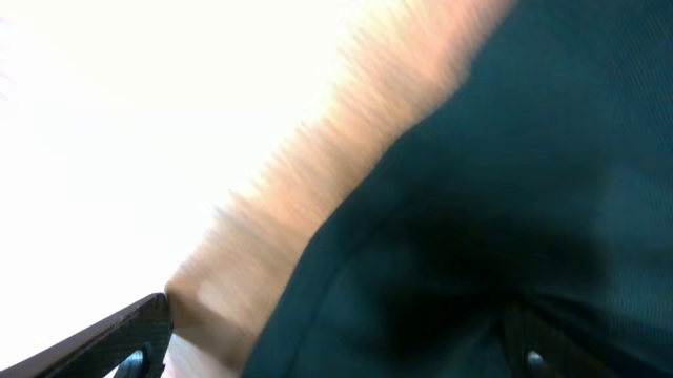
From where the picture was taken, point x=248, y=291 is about 4 in away.
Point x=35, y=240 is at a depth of 4 in.
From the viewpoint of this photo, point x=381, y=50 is 3 in away.
